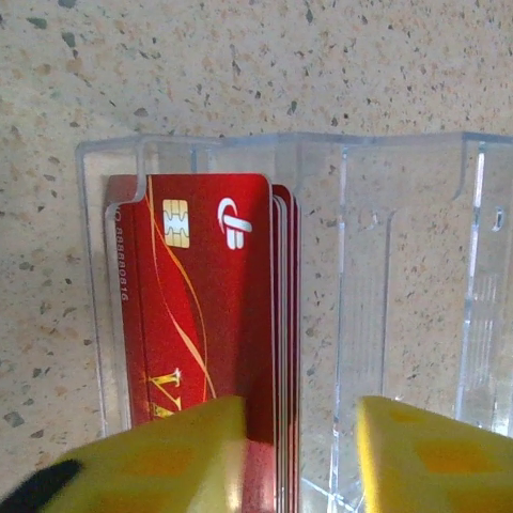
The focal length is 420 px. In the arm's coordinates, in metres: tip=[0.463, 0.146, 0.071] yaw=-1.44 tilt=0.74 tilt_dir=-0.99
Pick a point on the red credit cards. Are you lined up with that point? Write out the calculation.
Red credit cards: at (208, 290)
Where the gripper would land, going straight down: (300, 416)
Gap right in the picture: about -0.013 m
Gap up in the picture: about 0.028 m
Picture right, in the arm's axes = (cos(yaw), sin(yaw)) = (cos(-1.44), sin(-1.44)) = (0.130, -0.991)
Picture up, in the arm's axes = (-sin(yaw), cos(yaw)) = (0.991, 0.130)
Move = gap right * picture right + gap up * picture up = -0.013 * (0.130, -0.991) + 0.028 * (0.991, 0.130) = (0.026, 0.017) m
Goal = tip + move = (0.463, 0.146) + (0.026, 0.017) = (0.489, 0.163) m
Length of the move = sqrt(0.026^2 + 0.017^2) = 0.031 m
Lined up (within 0.02 m)? 0.031 >= 0.02, so no
